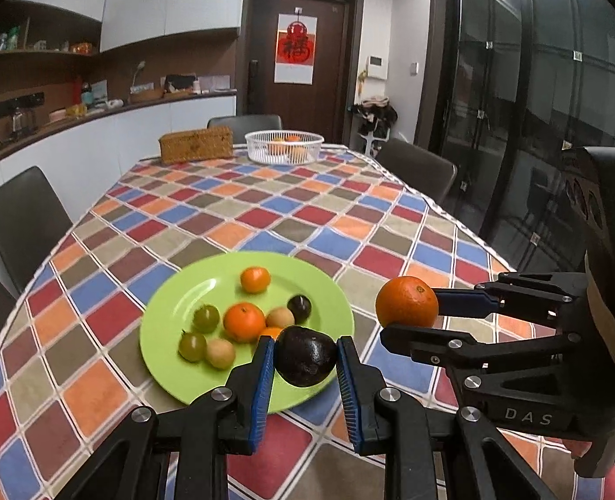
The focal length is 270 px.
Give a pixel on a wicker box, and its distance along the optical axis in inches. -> [196, 145], 31.8 inches
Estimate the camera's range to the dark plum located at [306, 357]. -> 4.2 inches
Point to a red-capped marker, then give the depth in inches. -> I don't see any red-capped marker in this image.
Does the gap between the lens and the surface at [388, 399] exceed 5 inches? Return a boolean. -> false
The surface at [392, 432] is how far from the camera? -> 2.4 inches
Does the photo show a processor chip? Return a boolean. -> false
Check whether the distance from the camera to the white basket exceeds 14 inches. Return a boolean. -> true
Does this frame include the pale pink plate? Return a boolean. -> false
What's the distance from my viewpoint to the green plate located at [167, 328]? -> 9.5 inches
